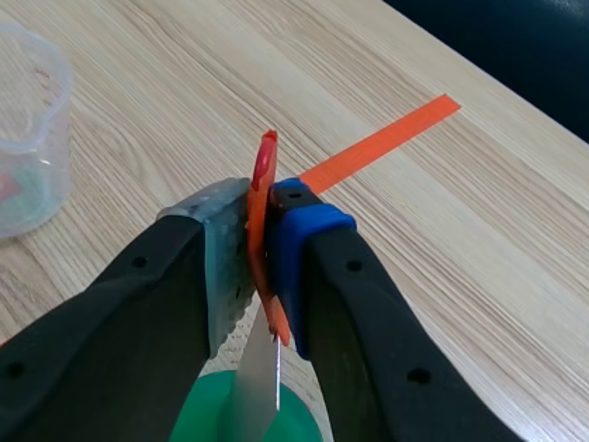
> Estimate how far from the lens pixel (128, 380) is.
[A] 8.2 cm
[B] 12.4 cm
A
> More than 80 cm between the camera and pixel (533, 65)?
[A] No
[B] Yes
A
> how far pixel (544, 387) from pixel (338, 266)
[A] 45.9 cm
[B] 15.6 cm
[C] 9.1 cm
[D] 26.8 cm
D
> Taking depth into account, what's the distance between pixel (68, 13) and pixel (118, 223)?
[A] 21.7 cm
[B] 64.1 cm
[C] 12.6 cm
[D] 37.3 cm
A
